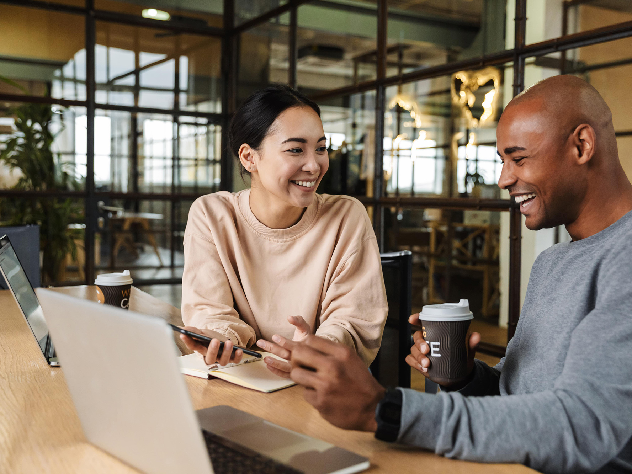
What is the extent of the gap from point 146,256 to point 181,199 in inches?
20.8

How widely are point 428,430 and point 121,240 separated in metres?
4.10

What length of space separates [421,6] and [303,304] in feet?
7.32

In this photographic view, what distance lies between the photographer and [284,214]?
1613mm

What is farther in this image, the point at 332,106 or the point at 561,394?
the point at 332,106

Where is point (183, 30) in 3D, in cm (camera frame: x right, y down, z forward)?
(-106, -166, 469)

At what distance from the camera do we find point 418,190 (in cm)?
309

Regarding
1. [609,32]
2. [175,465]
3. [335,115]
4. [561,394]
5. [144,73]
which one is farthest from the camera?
[144,73]

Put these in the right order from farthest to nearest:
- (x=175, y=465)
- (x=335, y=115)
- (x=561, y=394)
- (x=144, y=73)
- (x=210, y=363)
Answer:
(x=144, y=73), (x=335, y=115), (x=210, y=363), (x=561, y=394), (x=175, y=465)

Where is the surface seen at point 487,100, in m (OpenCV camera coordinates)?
(0.81, -0.65, 2.72)

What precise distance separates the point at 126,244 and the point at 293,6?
85.8 inches

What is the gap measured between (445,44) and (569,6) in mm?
703

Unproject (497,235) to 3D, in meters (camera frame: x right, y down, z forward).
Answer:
(0.82, -0.01, 2.60)

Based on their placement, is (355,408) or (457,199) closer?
(355,408)

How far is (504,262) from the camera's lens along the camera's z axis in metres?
2.60

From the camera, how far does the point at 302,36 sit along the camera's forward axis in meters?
4.12

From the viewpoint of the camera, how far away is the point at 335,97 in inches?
150

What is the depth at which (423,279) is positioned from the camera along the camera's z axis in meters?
3.16

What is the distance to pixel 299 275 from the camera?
5.16ft

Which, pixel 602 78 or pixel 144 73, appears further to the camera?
pixel 144 73

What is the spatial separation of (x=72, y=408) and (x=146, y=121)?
3901 mm

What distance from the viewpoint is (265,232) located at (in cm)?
159

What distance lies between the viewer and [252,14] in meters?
4.61
